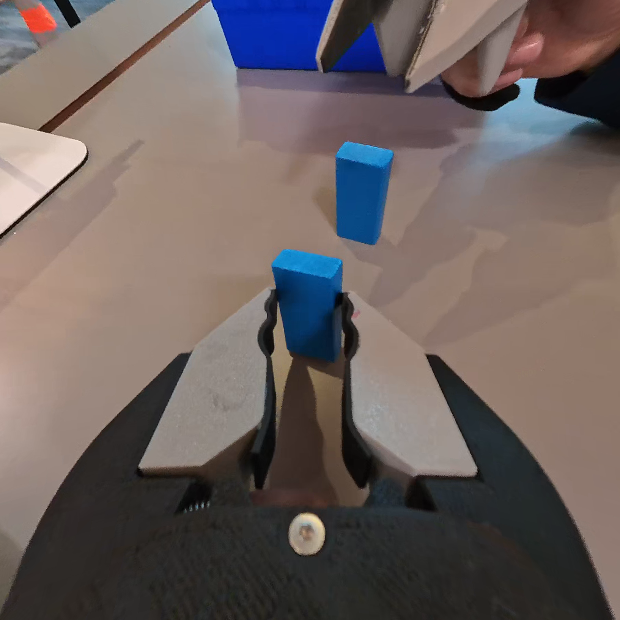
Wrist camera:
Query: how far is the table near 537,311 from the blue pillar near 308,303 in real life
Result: 14.0 cm.
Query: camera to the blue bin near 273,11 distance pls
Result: 30.4 cm.
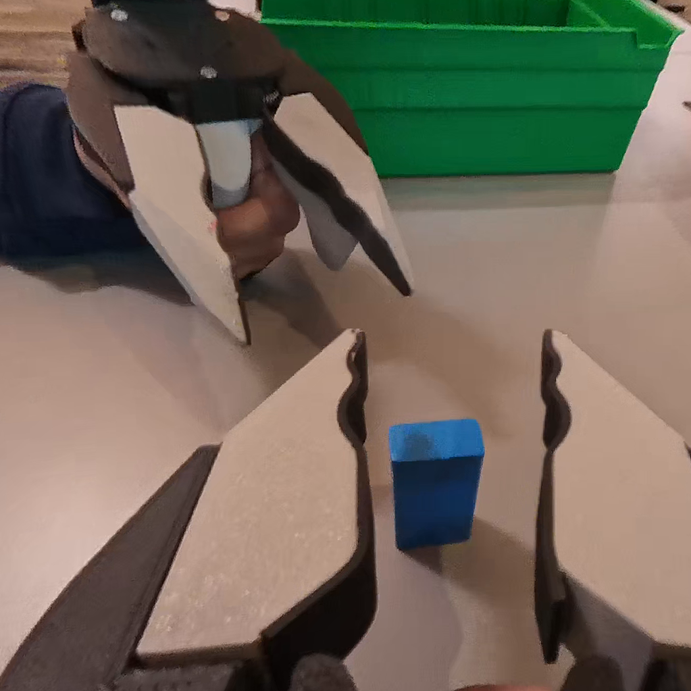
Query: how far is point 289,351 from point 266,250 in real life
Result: 5.3 cm.
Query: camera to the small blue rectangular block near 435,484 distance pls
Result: 16.7 cm.
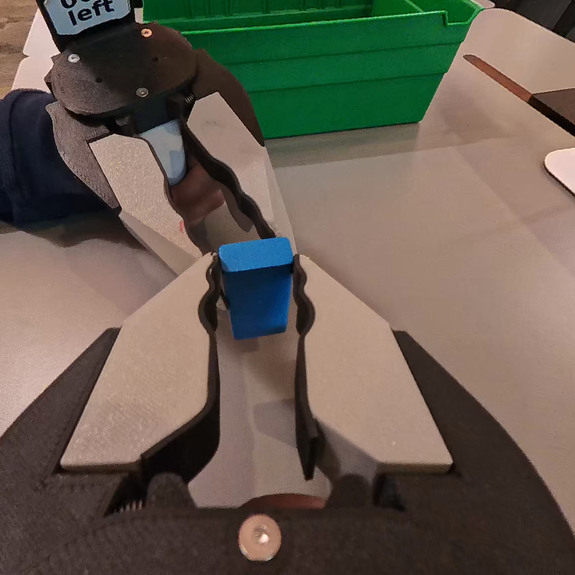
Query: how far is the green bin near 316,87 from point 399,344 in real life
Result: 31.1 cm.
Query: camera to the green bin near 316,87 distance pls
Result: 33.3 cm.
